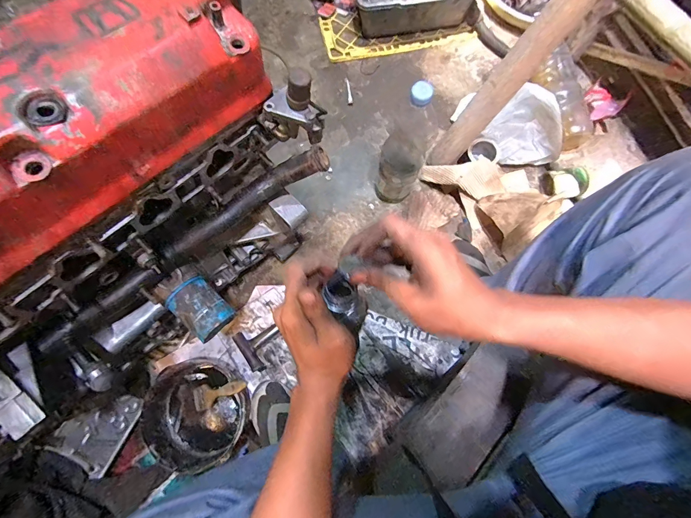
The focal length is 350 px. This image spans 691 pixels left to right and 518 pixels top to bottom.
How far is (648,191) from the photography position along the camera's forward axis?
34.6 cm

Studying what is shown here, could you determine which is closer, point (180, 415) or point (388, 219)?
point (388, 219)

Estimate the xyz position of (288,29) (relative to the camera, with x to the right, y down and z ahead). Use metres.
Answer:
(-0.150, -0.605, 0.912)

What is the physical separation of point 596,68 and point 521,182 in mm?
305

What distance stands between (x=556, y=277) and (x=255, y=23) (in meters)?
0.943

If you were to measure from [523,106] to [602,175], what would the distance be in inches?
11.21

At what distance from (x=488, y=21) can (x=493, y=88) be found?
16.85 inches

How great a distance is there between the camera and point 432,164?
795 millimetres

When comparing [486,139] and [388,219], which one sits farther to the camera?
[486,139]

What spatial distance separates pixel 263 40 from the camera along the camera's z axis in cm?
90.6

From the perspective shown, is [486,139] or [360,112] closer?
[486,139]

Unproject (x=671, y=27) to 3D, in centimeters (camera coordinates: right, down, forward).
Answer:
(40.6, -28.9, 43.1)

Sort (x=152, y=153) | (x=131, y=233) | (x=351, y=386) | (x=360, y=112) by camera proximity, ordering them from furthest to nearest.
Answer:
(x=360, y=112) → (x=351, y=386) → (x=131, y=233) → (x=152, y=153)

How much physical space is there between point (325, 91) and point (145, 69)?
647mm

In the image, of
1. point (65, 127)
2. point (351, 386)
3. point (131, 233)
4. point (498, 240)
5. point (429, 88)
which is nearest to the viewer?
point (65, 127)

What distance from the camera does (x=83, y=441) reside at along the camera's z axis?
26.74 inches

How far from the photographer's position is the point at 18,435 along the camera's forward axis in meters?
0.364

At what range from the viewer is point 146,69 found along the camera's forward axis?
11.47 inches

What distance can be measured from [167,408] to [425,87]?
2.484 feet

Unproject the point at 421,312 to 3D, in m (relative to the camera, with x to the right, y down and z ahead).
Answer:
(0.065, 0.046, 0.295)

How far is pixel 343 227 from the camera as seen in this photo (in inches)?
31.86

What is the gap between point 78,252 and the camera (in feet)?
1.138

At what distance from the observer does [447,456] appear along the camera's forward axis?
0.513 meters
